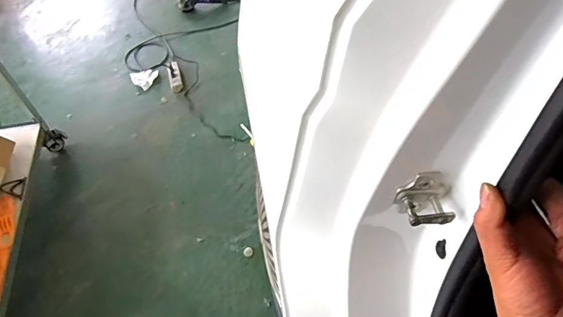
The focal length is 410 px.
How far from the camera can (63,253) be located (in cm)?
137.4

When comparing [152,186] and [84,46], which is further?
[84,46]

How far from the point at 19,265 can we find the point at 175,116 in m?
0.827

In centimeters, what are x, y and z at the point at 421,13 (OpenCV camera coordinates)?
(10.0, -10.5, 30.3)

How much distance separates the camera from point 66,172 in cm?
159.9

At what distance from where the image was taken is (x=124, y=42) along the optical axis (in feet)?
6.884

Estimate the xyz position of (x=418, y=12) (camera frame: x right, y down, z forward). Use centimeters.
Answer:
(9.8, -10.5, 30.4)

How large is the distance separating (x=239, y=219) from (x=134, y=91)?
834mm

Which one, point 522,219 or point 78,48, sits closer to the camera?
point 522,219

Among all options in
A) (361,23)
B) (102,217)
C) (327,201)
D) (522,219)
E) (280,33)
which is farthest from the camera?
(102,217)

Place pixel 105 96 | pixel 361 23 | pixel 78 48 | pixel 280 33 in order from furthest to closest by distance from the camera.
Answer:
pixel 78 48 > pixel 105 96 > pixel 280 33 > pixel 361 23

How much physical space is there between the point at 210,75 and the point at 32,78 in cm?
90.8

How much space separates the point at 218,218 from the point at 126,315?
44.7cm

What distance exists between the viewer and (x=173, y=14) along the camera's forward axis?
2.206 metres

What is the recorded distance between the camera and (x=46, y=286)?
1.325 meters

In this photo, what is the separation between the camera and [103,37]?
7.101 feet

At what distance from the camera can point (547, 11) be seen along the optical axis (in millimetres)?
285

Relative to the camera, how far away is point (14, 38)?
7.118 ft

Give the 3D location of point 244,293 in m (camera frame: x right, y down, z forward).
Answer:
(-0.118, 0.430, 1.292)

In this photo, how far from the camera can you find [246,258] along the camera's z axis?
136.1cm

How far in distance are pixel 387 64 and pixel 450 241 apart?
0.710 feet

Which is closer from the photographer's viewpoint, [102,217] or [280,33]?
[280,33]

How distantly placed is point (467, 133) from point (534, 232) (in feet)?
0.338
